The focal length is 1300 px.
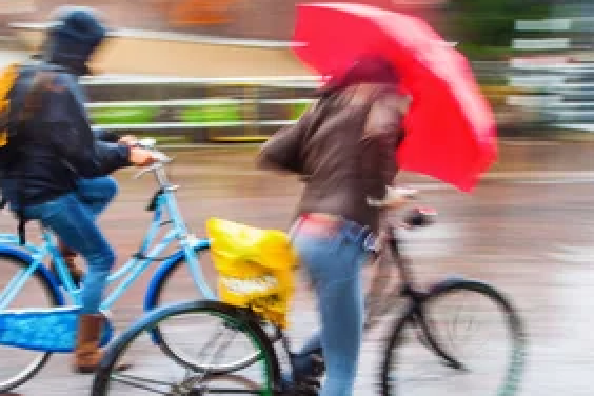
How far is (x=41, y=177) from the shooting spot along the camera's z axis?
590 cm

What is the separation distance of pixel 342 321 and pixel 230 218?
7.10 meters

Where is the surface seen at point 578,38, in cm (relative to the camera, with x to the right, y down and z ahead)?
(486, -275, 2251)

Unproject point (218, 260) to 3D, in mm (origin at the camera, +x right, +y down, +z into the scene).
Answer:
(-306, 241, 5027)

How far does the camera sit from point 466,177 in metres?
4.76

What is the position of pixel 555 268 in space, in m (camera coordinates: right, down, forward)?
(1.96, 0.54, 9.86)

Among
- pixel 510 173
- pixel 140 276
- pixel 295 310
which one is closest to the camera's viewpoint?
pixel 140 276

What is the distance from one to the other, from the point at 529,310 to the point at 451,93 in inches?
163

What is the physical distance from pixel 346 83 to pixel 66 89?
1607mm

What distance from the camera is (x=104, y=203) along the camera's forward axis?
616 centimetres

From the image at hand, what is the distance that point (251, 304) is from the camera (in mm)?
5018

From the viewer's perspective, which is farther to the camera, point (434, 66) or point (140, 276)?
point (140, 276)

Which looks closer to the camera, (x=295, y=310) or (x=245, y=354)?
(x=245, y=354)

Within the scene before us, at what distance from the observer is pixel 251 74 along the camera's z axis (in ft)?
72.6

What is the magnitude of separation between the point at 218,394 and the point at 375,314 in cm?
74

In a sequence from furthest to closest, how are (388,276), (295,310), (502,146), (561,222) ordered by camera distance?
(502,146) > (561,222) > (295,310) > (388,276)

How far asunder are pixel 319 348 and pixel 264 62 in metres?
17.4

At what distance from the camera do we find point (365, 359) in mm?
7107

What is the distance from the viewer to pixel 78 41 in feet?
19.4

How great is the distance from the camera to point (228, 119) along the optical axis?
1741 centimetres

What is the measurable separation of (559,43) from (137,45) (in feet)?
22.0

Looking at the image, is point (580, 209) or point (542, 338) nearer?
point (542, 338)

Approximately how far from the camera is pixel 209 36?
22146 millimetres
